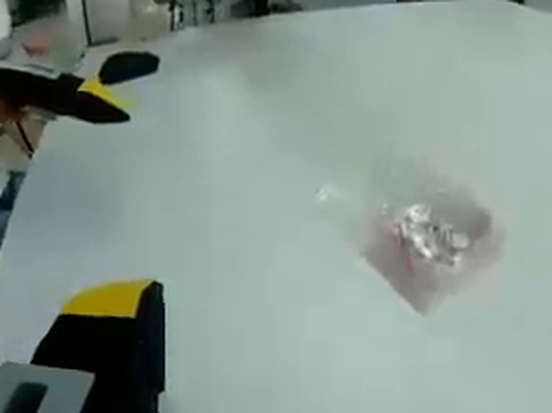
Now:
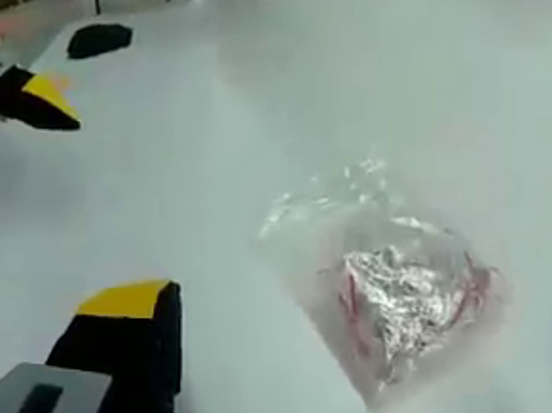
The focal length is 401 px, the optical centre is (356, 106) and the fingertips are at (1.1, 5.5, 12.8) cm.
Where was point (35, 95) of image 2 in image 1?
[92, 94]
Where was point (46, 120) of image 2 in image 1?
[104, 117]
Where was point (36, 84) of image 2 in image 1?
[89, 87]
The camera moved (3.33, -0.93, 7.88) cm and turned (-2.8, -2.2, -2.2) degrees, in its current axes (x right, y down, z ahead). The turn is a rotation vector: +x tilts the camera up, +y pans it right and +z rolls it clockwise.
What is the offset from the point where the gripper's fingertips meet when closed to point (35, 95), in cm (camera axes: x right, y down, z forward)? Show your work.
Same point in image 1: (92, 94)
Lens distortion: too large to triangulate
Depth by eye ≈ 19.0 cm
Right of the camera ≈ -20.0 cm
Down from the camera ≈ -0.7 cm
From the fingertips = (right, down, depth) - fingertips = (-20.0, -0.7, 19.0) - (1.1, 5.5, 12.8) = (-21.1, -6.2, 6.2) cm
Between the fingers? no
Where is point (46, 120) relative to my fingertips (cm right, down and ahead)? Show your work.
Same point in image 1: (104, 117)
Lens distortion: too large to triangulate
Depth by eye ≈ 19.5 cm
Right of the camera ≈ -19.3 cm
Down from the camera ≈ 0.9 cm
From the fingertips = (right, down, depth) - fingertips = (-19.3, 0.9, 19.5) - (1.1, 5.5, 12.8) = (-20.4, -4.6, 6.7) cm
Between the fingers? no
